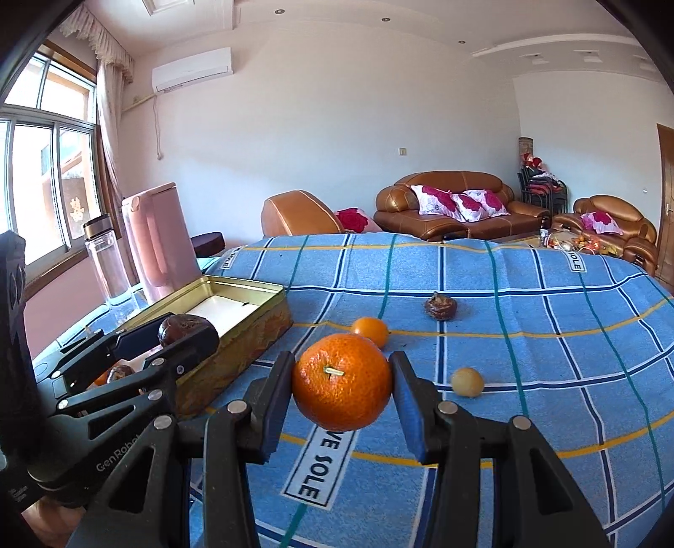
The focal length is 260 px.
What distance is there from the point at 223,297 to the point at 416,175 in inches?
105.88

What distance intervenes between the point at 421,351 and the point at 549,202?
12.529ft

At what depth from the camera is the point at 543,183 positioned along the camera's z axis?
99.50 inches

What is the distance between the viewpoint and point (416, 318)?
12.17 inches

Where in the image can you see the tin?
(236, 325)

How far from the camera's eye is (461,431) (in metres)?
0.061

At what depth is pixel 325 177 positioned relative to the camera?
2.433 metres

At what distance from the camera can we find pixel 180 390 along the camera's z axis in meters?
0.185

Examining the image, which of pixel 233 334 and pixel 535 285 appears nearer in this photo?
pixel 233 334

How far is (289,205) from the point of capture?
138.4 cm

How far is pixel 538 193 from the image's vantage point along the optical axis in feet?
8.669

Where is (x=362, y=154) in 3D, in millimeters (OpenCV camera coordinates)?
(231, -1426, 2448)

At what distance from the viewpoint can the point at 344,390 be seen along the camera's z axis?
0.308ft

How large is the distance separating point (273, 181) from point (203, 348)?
247.4 cm

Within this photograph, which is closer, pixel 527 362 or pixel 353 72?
pixel 527 362

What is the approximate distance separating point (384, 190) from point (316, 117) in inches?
41.22

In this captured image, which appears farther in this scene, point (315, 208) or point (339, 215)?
point (339, 215)

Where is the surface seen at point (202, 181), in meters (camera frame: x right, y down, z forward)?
(-1.300, -1.035, 2.046)
